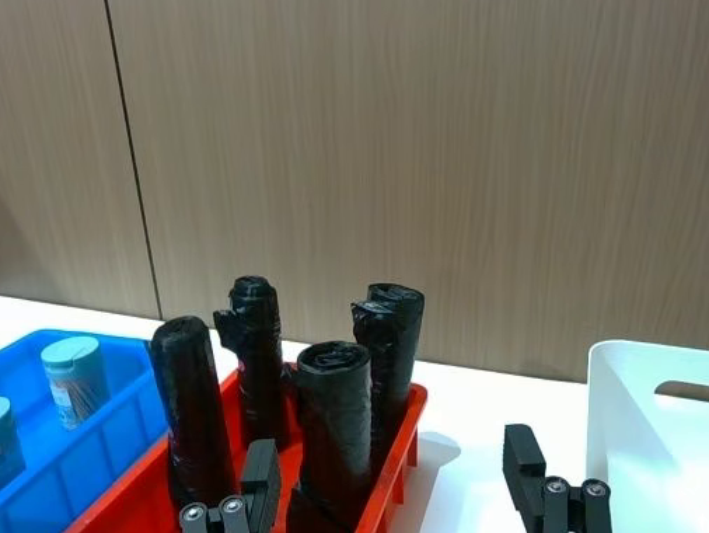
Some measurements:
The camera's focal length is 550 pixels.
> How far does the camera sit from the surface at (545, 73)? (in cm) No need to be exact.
Looks like 50 cm.
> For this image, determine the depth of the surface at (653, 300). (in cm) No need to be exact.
It's 54 cm away.
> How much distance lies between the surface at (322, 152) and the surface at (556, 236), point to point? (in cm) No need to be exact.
Best guess: 26 cm.
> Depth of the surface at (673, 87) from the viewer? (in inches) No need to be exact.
Close to 18 in.
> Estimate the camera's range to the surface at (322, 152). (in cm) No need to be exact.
Its depth is about 60 cm.
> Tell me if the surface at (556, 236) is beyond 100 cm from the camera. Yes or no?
No
